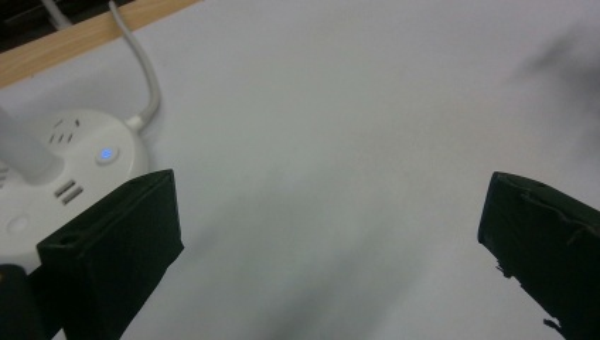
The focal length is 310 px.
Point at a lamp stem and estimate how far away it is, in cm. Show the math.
Pixel: (24, 152)
Opposite edges: (9, 164), (32, 136)
Apparent span = sqrt((32 - 9)^2 + (164 - 136)^2) = 36 px
Actual span: about 2.0 cm
Depth = focal length * actual span / apparent span = 310 * 2.0 / 36 = 17.2 cm
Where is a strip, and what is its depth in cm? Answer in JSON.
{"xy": [67, 170], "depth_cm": 20.3}
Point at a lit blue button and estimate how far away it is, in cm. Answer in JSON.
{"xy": [105, 153], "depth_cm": 20.9}
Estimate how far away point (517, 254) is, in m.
0.076
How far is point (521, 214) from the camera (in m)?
0.074
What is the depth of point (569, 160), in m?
0.250
